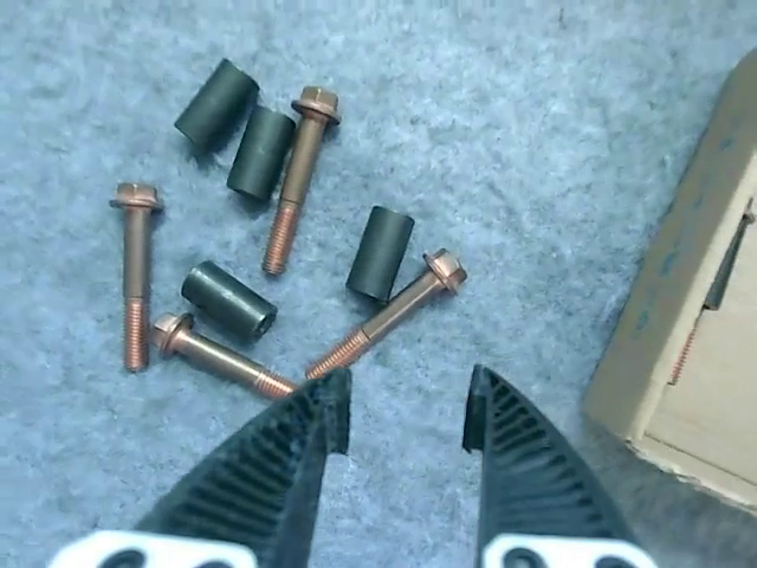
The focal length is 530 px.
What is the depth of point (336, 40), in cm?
22.2
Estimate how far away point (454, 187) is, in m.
0.217
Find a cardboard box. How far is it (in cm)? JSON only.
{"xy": [684, 387], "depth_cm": 20.6}
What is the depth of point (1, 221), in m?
0.229
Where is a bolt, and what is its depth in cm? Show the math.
Location: (316, 105)
Edge pixels: (290, 250), (320, 88)
Span in pixels = √((320 - 290)² + (250 - 88)²) = 165 px
Real span ≈ 6.5 cm
Depth = focal length · real span / span in pixels = 530 · 6.5 / 165 = 20.9 cm
